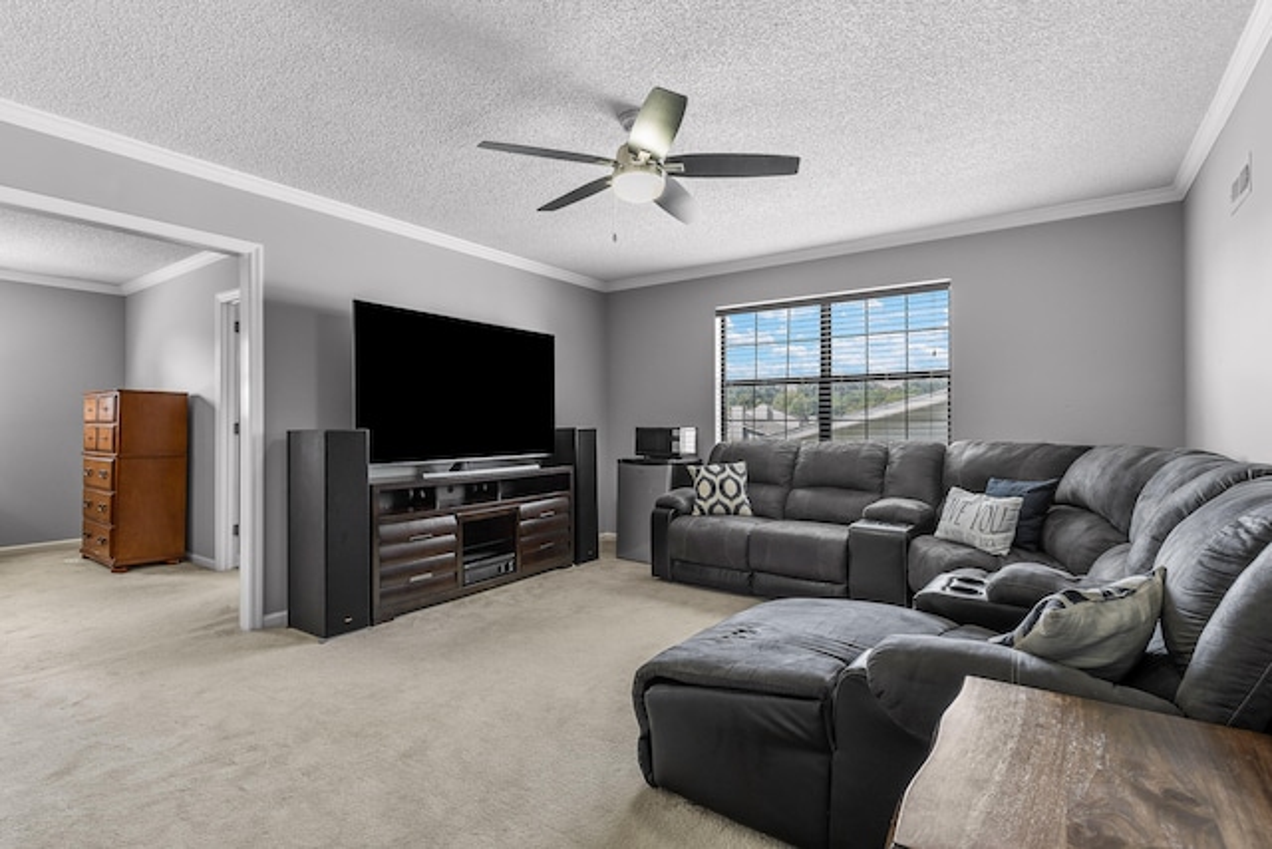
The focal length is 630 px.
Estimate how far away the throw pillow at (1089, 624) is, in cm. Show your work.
Edges: (991, 641), (1163, 603)
Actual size ≈ 35.9 cm
Size in pixels = sqrt((1163 - 991)^2 + (641 - 603)^2) = 176 px
Distance from the camera = focal length * actual size / size in pixels = 630 * 35.9 / 176 = 128.5 cm
